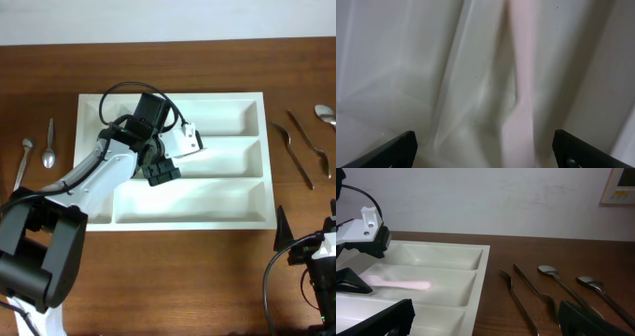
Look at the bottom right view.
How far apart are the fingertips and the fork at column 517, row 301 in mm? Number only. 244
